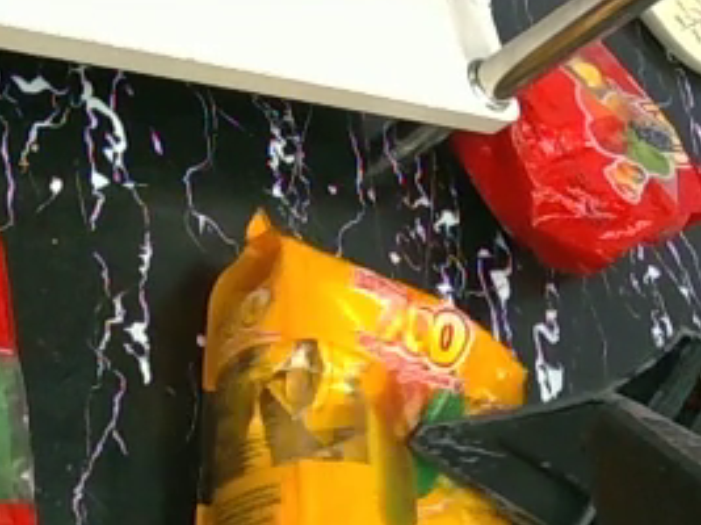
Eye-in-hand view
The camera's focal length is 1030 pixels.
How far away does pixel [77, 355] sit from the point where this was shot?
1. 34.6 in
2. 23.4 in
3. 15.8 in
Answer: 3
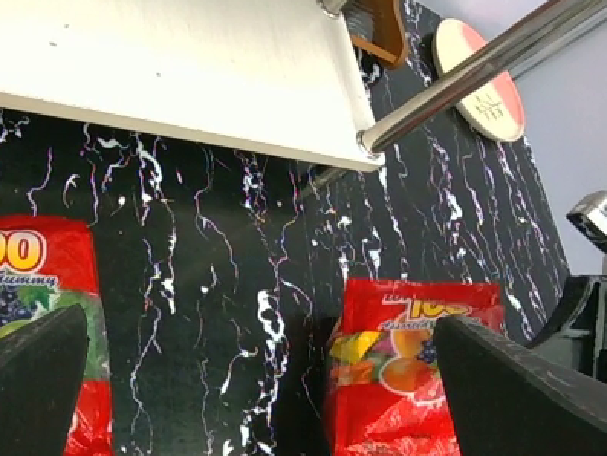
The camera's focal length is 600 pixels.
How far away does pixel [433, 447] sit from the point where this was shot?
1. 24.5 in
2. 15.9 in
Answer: 2
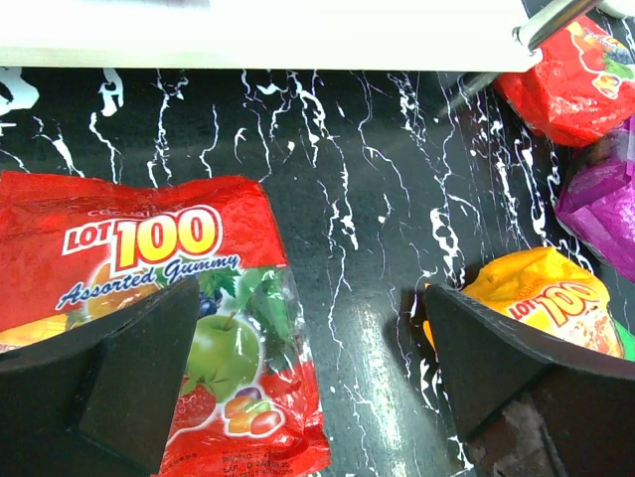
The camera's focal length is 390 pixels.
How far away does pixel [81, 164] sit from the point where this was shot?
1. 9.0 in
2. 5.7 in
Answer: 1
